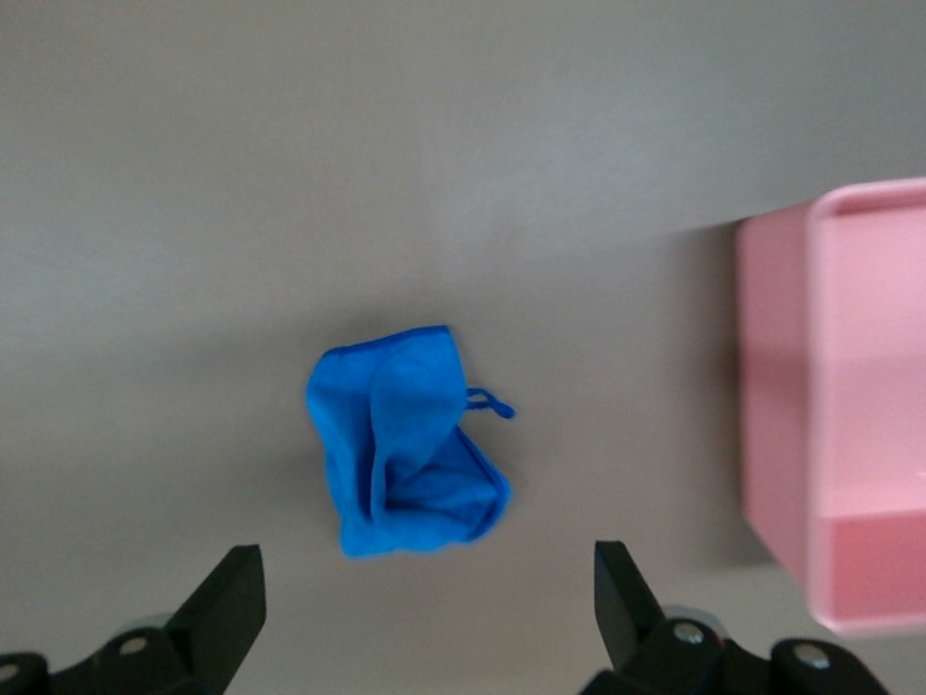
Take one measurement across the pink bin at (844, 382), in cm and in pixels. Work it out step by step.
True span ≈ 23.8 cm
Edge pixels: (831, 193), (831, 627)
Span in pixels = 627 - 193 = 434 px
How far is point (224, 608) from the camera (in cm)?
12.6
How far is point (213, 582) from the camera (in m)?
0.129
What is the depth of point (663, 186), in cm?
36.5
